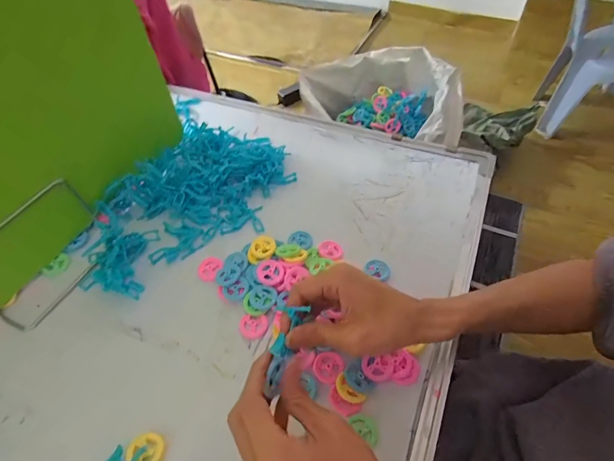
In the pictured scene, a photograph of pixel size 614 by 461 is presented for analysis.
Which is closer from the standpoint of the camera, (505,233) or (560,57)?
(505,233)

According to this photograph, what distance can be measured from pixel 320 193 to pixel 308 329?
0.819ft

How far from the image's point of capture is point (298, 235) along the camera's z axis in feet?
1.472

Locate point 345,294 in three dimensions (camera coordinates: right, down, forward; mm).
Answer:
(30, 51, 281)

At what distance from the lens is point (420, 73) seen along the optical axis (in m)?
0.760

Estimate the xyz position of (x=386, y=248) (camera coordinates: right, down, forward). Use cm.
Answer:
(9.6, 2.2, 43.2)

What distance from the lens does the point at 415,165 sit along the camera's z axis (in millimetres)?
520

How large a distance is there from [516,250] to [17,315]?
1.137 metres

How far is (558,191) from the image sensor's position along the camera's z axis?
3.807 ft

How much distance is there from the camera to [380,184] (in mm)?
504

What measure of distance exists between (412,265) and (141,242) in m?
0.332

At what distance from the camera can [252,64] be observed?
1.632 metres

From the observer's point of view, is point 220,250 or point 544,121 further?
point 544,121

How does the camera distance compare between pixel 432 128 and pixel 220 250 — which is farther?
pixel 432 128

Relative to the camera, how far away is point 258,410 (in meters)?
0.231

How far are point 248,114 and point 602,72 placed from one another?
112.7 centimetres

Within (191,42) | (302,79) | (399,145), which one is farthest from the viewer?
(191,42)

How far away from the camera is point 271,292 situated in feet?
1.272

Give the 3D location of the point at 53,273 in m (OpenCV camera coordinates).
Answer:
(-0.306, 0.052, 0.431)

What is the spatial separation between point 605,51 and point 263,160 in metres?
1.346

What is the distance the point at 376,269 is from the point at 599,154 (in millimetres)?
1321

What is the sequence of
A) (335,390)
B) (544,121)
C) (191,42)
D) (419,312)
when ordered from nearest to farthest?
1. (419,312)
2. (335,390)
3. (191,42)
4. (544,121)

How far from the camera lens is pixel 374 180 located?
0.510 m
